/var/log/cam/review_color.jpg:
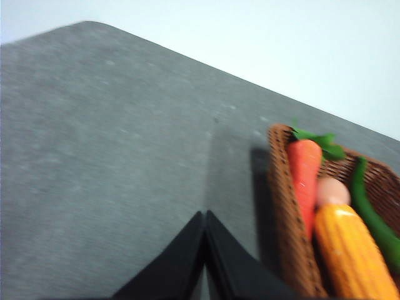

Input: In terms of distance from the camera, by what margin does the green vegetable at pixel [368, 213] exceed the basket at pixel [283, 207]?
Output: 8.6 centimetres.
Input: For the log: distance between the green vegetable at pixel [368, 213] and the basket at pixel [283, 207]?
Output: 15.7 centimetres.
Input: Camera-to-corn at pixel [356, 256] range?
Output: 24.6 centimetres.
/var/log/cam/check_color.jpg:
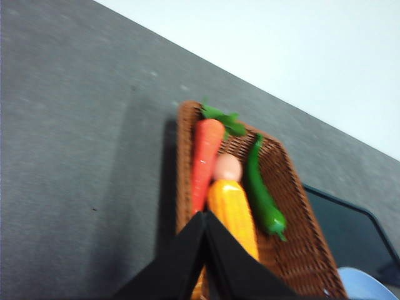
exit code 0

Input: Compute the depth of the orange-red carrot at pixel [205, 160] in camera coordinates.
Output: 36.3 centimetres.
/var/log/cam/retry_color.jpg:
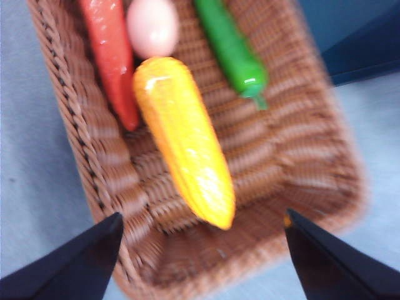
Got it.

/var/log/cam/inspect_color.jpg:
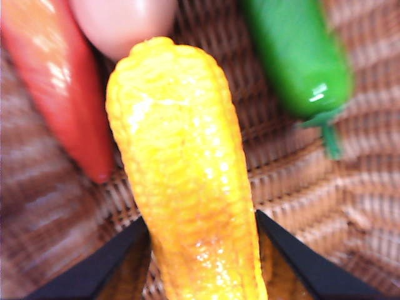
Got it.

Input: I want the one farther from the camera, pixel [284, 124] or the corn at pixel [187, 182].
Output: Pixel [284, 124].
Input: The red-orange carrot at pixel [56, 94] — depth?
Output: 12.6 centimetres.
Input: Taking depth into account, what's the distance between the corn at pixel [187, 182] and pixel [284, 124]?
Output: 8.8 centimetres.
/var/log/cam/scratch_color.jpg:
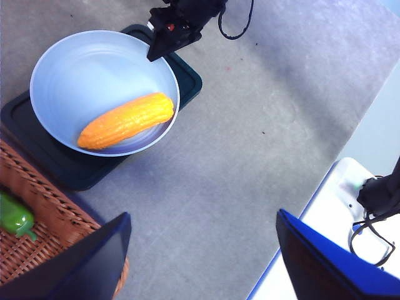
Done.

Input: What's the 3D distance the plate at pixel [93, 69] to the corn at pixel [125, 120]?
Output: 12.1 centimetres.
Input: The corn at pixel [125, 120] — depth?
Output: 39.5 centimetres.
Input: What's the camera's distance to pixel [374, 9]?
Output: 70.9 centimetres.
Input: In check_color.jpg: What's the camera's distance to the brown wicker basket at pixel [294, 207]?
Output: 39.1 centimetres.
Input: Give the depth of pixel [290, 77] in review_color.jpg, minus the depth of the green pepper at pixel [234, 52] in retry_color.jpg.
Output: 48.3 centimetres.
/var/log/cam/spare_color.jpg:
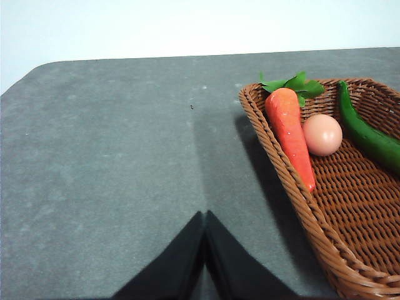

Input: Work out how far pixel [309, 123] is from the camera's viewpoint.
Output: 33.3 centimetres.
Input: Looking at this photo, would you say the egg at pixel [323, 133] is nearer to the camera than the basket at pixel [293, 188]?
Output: No.
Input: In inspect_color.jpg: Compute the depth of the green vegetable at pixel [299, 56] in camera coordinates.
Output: 12.2 centimetres.
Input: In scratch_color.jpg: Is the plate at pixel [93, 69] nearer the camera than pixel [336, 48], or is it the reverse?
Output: The plate at pixel [93, 69].
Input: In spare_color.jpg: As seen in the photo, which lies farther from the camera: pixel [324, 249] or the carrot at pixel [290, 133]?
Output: The carrot at pixel [290, 133].
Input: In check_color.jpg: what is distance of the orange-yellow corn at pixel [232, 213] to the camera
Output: 30.9 centimetres.
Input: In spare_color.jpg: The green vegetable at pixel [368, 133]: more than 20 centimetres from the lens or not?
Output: Yes.
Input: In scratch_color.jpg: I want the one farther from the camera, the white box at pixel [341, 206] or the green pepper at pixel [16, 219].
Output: The white box.
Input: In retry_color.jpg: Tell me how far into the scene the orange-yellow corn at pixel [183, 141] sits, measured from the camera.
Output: 21.0 centimetres.
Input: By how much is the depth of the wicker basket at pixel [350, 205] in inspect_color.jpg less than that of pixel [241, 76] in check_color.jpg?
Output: 64.4 centimetres.
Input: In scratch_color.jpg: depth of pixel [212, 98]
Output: 49.8 centimetres.
